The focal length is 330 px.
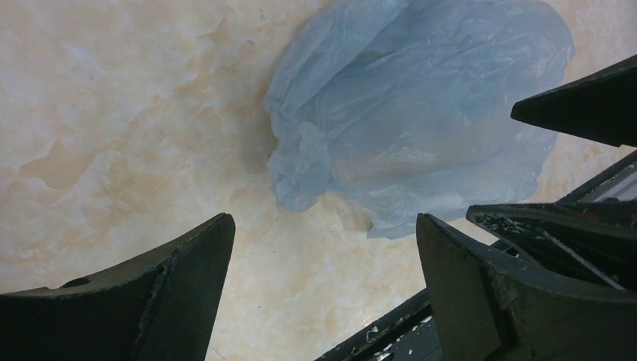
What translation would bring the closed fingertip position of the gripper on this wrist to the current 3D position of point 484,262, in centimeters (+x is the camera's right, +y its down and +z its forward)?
(4.6, 0.4, -5.8)

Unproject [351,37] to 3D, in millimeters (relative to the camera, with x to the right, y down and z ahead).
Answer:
(23, -118, 268)

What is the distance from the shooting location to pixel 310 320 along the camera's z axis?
0.308 meters

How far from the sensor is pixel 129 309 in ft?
0.230

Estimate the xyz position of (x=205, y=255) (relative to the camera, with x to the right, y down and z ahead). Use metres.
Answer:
(-0.041, 0.026, 0.113)

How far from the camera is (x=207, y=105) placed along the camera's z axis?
10.14 inches

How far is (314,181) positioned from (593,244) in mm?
147

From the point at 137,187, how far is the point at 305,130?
138 millimetres

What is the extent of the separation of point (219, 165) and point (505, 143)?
26.0 cm

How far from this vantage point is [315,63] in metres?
0.263

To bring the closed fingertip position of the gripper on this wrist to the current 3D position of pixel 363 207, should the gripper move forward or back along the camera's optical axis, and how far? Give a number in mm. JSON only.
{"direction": "forward", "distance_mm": 109}

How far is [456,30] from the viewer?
263 mm

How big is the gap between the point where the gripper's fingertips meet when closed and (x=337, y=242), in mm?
171

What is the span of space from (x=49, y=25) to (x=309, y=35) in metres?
0.182

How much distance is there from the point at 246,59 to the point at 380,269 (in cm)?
23.9

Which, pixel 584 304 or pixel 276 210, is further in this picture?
pixel 276 210

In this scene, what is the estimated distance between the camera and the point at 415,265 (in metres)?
0.356

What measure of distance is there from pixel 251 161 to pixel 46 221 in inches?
5.78

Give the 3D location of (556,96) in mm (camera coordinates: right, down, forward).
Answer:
(139, -50, 192)

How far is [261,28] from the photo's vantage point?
27.1cm

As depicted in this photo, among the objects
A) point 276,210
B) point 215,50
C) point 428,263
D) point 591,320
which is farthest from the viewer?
point 276,210

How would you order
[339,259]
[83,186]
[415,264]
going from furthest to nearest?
[415,264], [339,259], [83,186]

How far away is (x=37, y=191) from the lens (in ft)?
0.712

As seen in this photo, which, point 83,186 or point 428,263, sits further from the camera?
point 83,186

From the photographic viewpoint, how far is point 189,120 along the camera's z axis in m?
0.253

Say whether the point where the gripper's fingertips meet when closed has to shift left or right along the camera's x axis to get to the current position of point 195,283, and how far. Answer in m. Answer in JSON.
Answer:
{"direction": "left", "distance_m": 0.042}
